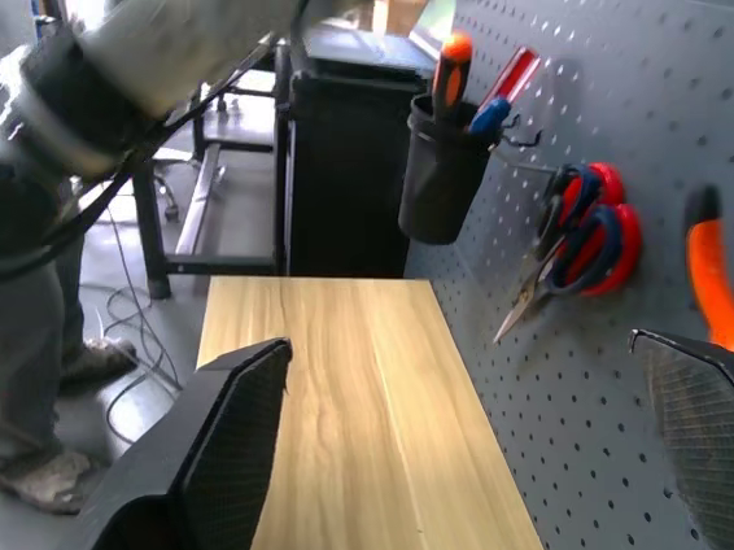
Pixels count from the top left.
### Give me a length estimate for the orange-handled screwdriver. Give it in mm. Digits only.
61

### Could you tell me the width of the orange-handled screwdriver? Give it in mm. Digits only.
24

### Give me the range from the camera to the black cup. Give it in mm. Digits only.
419

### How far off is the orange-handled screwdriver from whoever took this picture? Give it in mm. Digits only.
360

